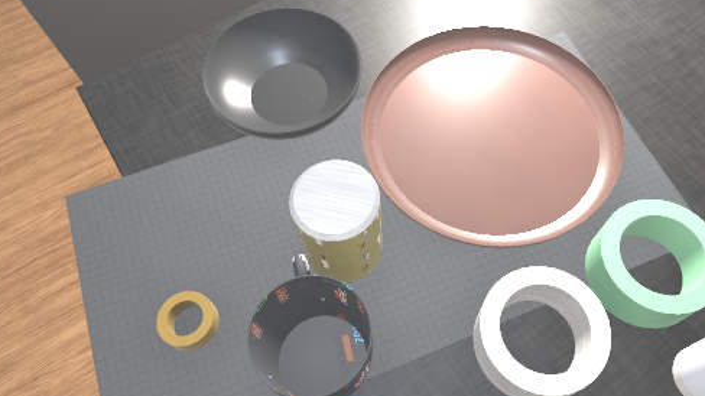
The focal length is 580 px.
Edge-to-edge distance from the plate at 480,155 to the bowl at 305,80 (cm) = 1.2
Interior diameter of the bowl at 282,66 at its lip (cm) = 16.3
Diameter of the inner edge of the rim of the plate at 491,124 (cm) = 27.0
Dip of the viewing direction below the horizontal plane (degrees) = 63
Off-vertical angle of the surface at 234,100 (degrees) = 56
